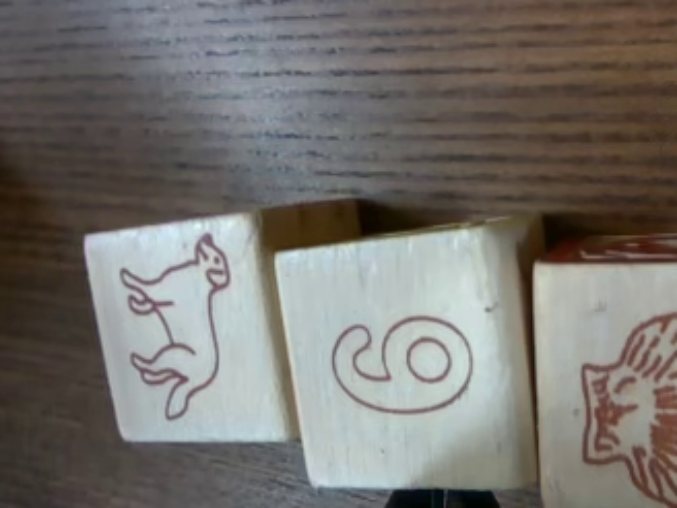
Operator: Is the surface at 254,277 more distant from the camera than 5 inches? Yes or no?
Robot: no
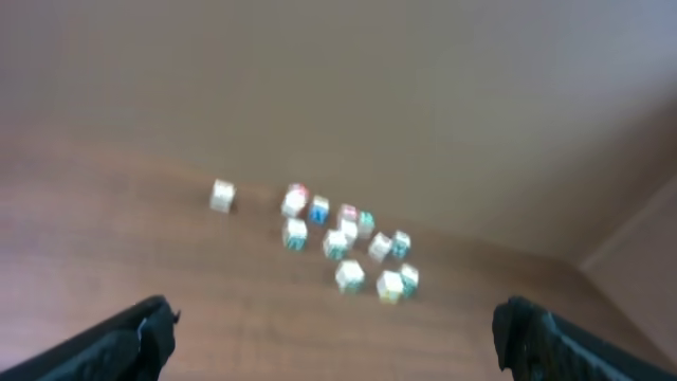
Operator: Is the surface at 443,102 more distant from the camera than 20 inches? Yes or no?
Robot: yes
